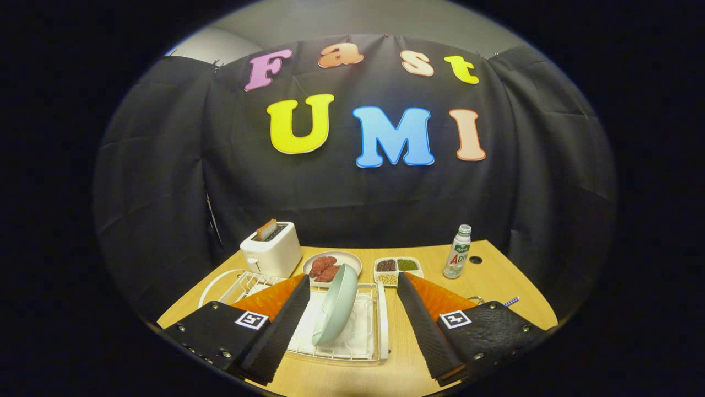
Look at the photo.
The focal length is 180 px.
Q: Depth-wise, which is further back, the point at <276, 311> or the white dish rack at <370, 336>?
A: white dish rack at <370, 336>
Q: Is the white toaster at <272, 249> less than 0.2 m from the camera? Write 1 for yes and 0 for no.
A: 0
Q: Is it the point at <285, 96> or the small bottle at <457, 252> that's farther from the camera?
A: point at <285, 96>
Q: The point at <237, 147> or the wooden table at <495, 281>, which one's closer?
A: wooden table at <495, 281>
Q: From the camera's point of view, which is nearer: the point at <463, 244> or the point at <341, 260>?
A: point at <463, 244>
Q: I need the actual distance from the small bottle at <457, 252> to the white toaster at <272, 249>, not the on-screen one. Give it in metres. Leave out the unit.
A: 0.504
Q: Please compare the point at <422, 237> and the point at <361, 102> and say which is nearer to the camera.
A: point at <361, 102>
